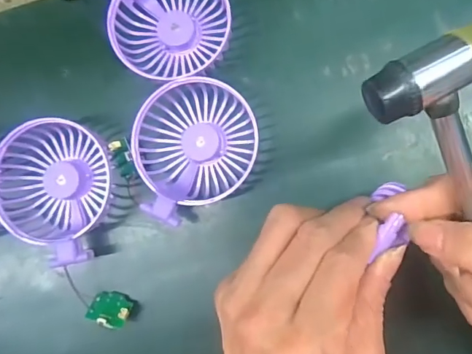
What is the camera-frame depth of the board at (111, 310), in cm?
32.8
